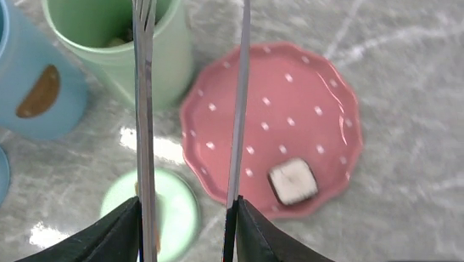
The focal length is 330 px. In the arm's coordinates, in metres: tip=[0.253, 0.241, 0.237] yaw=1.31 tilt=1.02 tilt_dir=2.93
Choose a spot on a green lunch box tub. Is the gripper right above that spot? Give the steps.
Green lunch box tub: pixel (112, 14)
Spot straight below the gripper: (211, 210)
Offset right in the image: about -0.099 m
Offset up in the image: about 0.199 m
Image right, in the arm's axes = (cos(yaw), sin(yaw)) = (cos(1.31), sin(1.31)) = (0.258, 0.966)
Image up, in the arm's axes = (-sin(yaw), cos(yaw)) = (-0.966, 0.258)
Move = offset right * image right + offset up * image up = -0.099 * (0.258, 0.966) + 0.199 * (-0.966, 0.258) = (-0.218, -0.044) m
Goal = tip + move = (0.253, 0.241) + (-0.218, -0.044) = (0.035, 0.197) m
Distance to move = sqrt((-0.218)^2 + (-0.044)^2) = 0.222 m
Lined up (within 0.02 m)? 0.222 >= 0.02, so no
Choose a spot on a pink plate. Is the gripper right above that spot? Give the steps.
Pink plate: pixel (260, 107)
Spot straight below the gripper: (211, 210)
Offset right in the image: about 0.057 m
Offset up in the image: about 0.117 m
Image right, in the arm's axes = (cos(yaw), sin(yaw)) = (cos(1.31), sin(1.31)) = (0.258, 0.966)
Image up, in the arm's axes = (-sin(yaw), cos(yaw)) = (-0.966, 0.258)
Move = offset right * image right + offset up * image up = 0.057 * (0.258, 0.966) + 0.117 * (-0.966, 0.258) = (-0.098, 0.085) m
Goal = tip + move = (0.253, 0.241) + (-0.098, 0.085) = (0.155, 0.326) m
Distance to move = sqrt((-0.098)^2 + 0.085^2) = 0.130 m
Lined up (within 0.02 m)? 0.130 >= 0.02, so no
